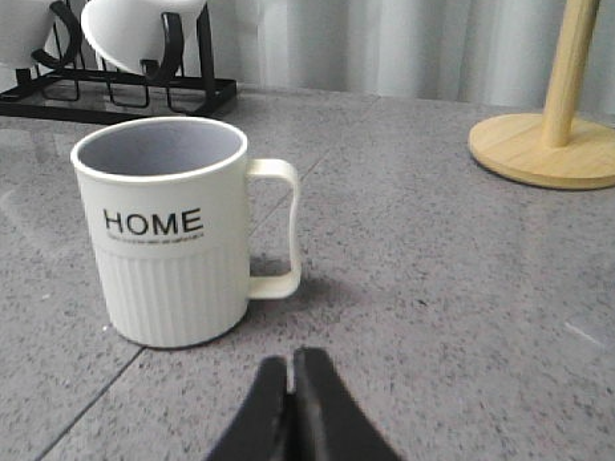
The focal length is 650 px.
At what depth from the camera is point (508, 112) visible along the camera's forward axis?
2.132 feet

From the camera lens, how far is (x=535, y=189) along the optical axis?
19.13 inches

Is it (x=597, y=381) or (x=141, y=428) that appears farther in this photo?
(x=597, y=381)

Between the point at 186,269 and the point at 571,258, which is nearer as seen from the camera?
the point at 186,269

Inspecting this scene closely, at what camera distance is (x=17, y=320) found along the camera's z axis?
1.140ft

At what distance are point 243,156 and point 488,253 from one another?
18.3 centimetres

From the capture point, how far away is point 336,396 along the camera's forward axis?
9.5cm

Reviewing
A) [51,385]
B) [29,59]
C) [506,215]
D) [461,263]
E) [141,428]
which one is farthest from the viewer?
[29,59]

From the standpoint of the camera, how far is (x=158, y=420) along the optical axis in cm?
28.5

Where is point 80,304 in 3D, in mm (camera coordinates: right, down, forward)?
(-126, 41, 359)

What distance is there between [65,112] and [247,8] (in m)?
0.235

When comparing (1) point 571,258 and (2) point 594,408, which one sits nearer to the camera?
(2) point 594,408

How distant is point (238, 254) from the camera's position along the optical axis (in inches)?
12.52

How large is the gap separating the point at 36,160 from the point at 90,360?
0.284 meters

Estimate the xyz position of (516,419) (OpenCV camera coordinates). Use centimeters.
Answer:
(8.9, 8.0, 28.6)

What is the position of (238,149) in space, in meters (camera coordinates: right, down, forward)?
(-0.033, -0.039, 0.313)

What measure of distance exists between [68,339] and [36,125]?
35.4cm

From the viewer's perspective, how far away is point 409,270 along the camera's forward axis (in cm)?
39.0

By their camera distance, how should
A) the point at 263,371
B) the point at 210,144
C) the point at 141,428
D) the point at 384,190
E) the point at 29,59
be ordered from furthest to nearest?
1. the point at 29,59
2. the point at 384,190
3. the point at 210,144
4. the point at 141,428
5. the point at 263,371

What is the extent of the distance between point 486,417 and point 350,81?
1.673ft

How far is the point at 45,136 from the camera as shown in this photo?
1.951 feet

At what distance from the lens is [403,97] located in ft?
2.340

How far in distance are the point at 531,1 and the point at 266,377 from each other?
2.006ft
